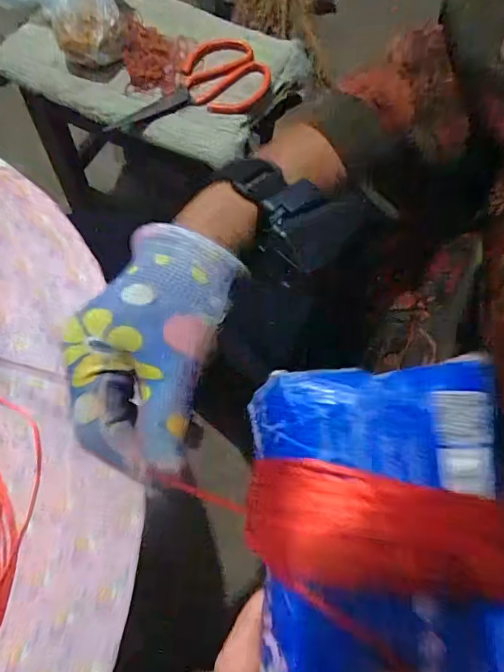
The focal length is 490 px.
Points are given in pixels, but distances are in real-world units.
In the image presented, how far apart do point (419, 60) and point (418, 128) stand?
0.041 metres

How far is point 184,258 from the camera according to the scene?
0.233m

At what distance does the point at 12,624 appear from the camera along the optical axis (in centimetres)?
32.2

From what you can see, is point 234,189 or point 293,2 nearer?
point 234,189

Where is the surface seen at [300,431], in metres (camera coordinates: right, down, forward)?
(0.016, 0.033, 0.167)

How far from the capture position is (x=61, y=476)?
14.13 inches

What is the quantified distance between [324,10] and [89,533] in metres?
1.106

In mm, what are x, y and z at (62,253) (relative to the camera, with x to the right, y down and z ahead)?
(-174, -75, 437)

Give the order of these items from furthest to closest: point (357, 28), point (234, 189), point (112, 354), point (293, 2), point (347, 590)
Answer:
1. point (357, 28)
2. point (293, 2)
3. point (234, 189)
4. point (112, 354)
5. point (347, 590)

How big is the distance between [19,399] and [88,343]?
20.5cm

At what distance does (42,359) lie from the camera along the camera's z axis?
398 mm

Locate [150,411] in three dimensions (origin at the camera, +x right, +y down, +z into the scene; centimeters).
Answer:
(-4.6, 3.4, 21.4)

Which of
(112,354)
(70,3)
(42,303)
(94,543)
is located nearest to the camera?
(112,354)

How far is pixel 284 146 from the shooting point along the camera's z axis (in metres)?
0.278

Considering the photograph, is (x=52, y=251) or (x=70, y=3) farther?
(x=70, y=3)

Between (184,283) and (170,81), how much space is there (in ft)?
1.440

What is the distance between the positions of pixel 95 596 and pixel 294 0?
1.036 metres

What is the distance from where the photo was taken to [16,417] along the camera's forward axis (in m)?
0.380

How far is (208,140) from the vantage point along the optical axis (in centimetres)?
54.4

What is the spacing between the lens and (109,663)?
31.7 cm

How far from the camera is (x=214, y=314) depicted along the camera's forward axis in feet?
0.770

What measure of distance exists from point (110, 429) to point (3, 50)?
1.887ft
